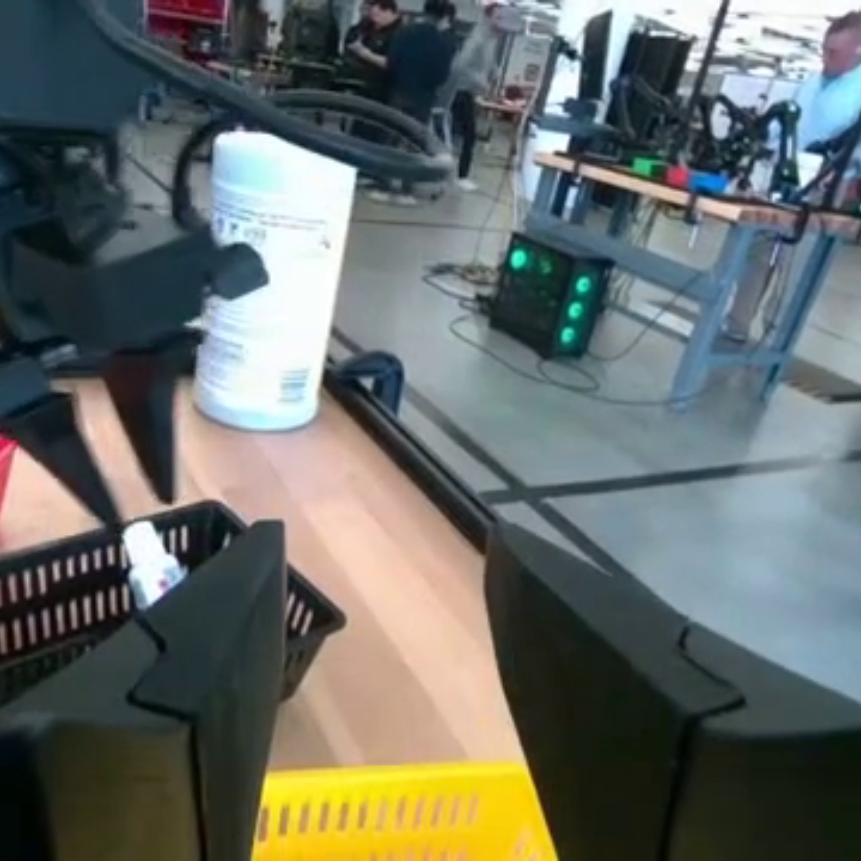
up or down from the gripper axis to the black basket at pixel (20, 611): down
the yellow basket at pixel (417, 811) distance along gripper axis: 12.1 centimeters
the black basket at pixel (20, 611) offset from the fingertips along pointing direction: 20.9 centimeters
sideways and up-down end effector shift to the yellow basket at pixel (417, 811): right: 2.5 centimeters / down: 17.8 centimeters
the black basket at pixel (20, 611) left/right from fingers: left: 15.0 centimeters
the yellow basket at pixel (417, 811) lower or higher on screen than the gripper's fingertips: lower
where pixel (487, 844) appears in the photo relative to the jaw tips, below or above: below
